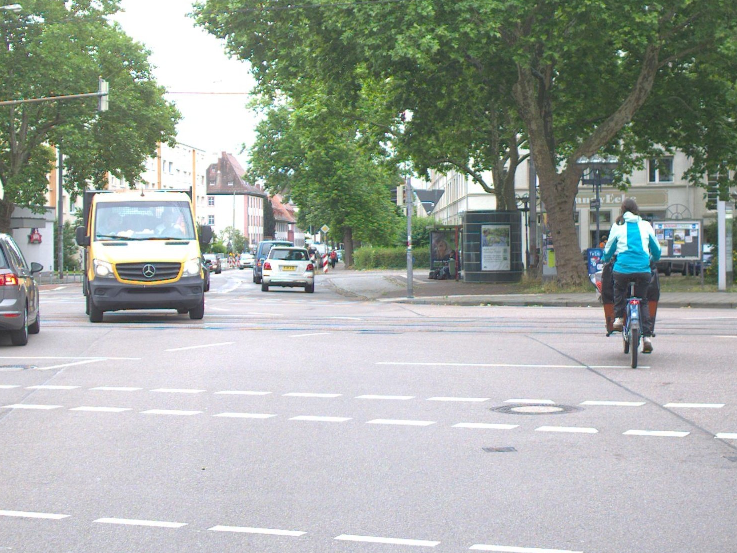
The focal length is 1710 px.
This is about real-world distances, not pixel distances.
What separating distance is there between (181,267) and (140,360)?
8.52m

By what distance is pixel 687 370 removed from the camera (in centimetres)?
1815

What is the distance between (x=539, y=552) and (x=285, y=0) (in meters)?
41.7

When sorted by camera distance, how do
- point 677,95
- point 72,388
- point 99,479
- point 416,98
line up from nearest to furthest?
point 99,479 → point 72,388 → point 677,95 → point 416,98

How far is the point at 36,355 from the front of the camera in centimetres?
2161

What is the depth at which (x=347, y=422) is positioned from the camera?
1393 cm

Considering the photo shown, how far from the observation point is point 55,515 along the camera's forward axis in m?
9.51

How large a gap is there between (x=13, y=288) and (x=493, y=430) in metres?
11.0

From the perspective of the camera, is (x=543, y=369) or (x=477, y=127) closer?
(x=543, y=369)

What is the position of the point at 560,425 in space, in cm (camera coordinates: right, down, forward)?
(153, 117, 1364)

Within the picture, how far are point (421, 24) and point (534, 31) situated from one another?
25.9ft

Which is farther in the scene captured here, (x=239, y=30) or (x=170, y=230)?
(x=239, y=30)

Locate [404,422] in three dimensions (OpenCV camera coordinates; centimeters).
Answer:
(29, 117, 1381)

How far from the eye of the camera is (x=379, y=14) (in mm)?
44855

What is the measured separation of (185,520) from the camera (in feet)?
30.7

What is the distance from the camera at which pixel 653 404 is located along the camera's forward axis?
15072mm

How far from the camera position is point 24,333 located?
916 inches

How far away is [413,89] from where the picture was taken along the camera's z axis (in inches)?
2569

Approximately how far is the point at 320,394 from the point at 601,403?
2731 mm

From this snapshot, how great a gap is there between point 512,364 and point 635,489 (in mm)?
8946

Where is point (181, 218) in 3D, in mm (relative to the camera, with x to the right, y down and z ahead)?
(-3361, -1031, 30605)

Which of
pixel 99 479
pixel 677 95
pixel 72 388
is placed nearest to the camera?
pixel 99 479

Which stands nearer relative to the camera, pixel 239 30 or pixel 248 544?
pixel 248 544
